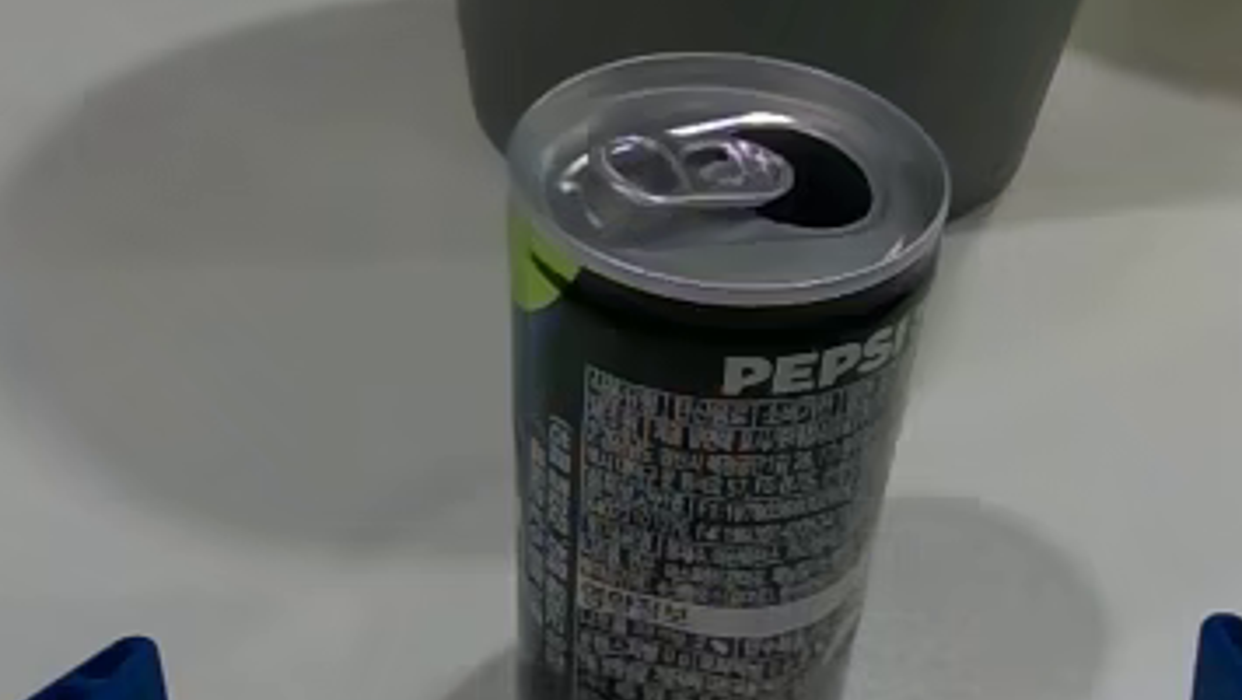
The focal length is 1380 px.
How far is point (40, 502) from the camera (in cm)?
24.8
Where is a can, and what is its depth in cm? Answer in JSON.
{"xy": [715, 323], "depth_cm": 14.9}
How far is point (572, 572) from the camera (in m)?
0.18
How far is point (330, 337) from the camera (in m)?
0.29
